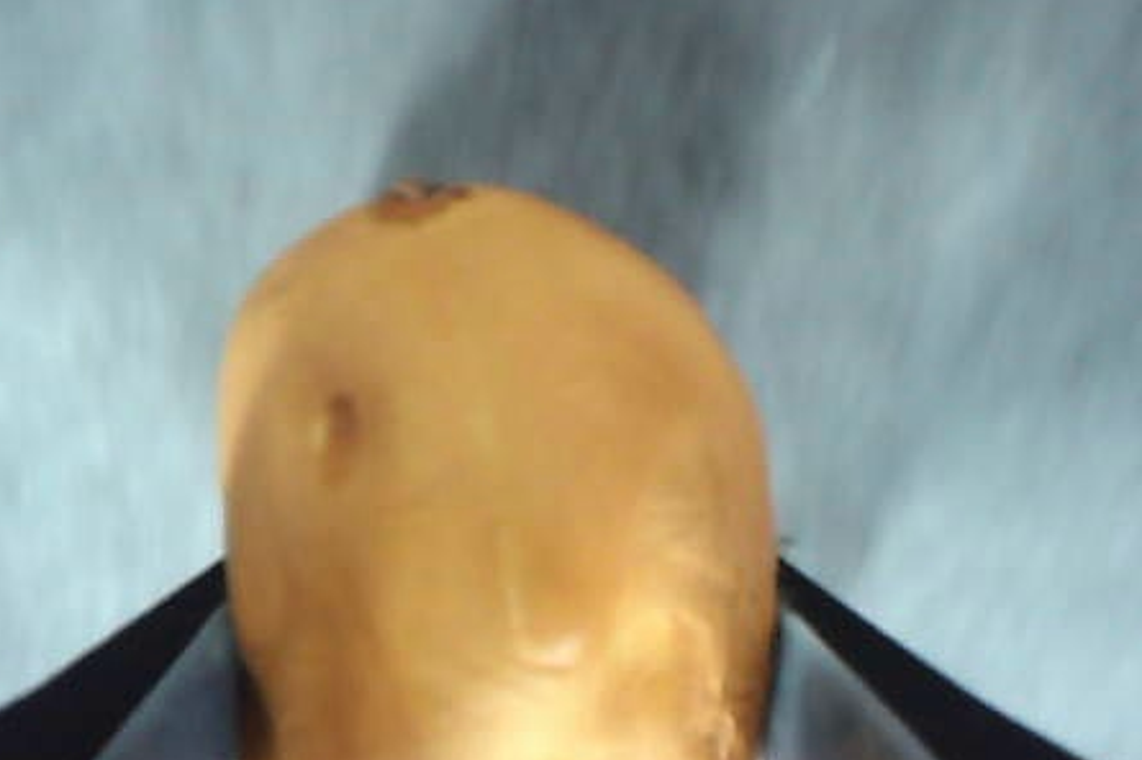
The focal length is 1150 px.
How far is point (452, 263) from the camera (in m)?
0.100
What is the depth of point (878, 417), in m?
0.151
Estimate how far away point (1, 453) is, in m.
0.174
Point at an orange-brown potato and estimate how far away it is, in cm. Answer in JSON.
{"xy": [496, 440], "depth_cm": 9.2}
